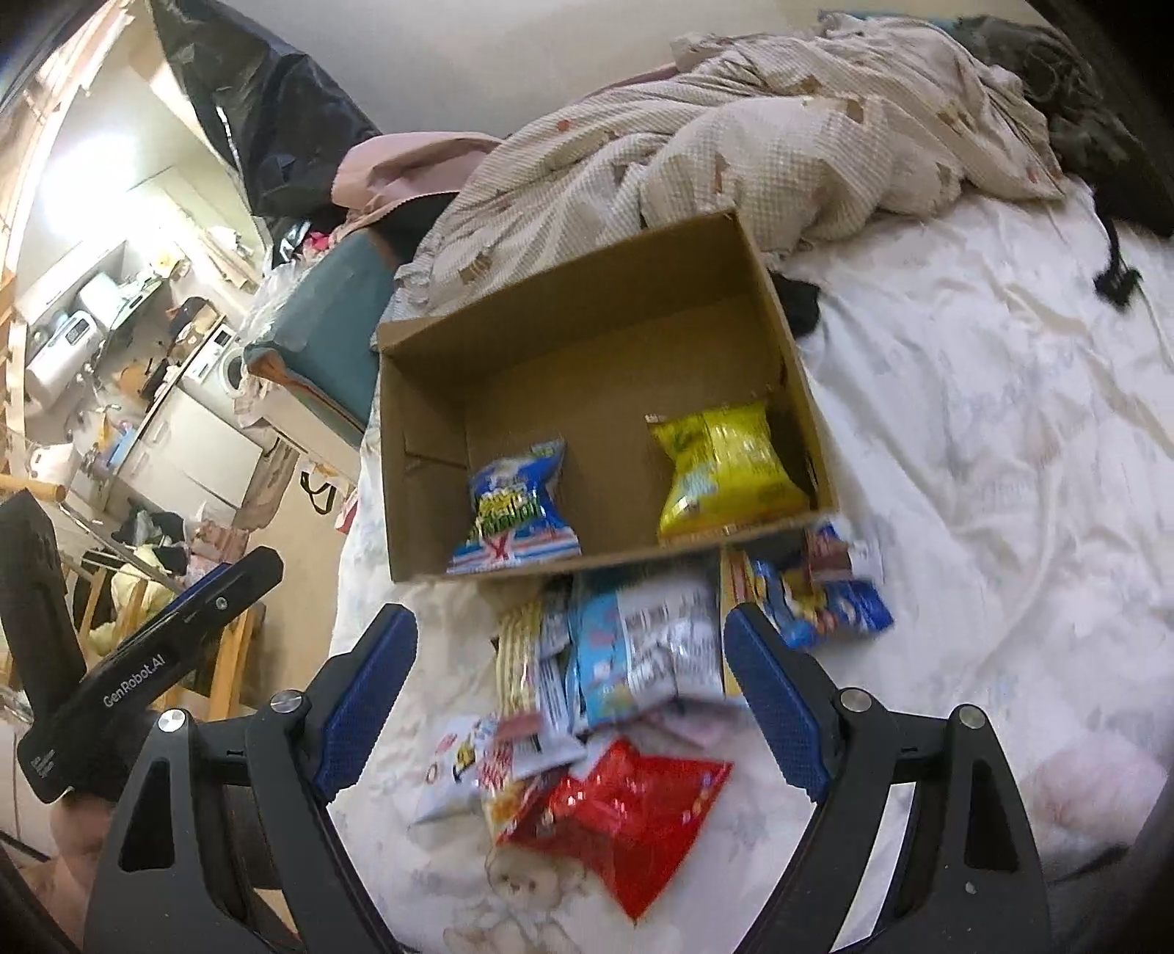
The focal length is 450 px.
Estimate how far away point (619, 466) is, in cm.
33.2
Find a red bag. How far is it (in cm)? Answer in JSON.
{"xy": [624, 814], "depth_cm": 18.4}
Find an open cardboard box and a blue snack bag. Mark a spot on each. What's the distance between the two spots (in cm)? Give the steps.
Open cardboard box: pixel (587, 345), depth ≈ 35.6 cm
Blue snack bag: pixel (516, 510), depth ≈ 30.2 cm
Difference in the image plane ≈ 14.0 cm
Depth difference = 35.6 - 30.2 = 5.4 cm
Distance = √(difference in the image plane² + depth difference²) = √(14.0² + 5.4²) = 15.0 cm
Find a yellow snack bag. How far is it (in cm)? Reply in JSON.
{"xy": [728, 470], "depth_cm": 23.8}
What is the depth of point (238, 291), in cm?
223.2
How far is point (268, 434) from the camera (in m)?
2.359
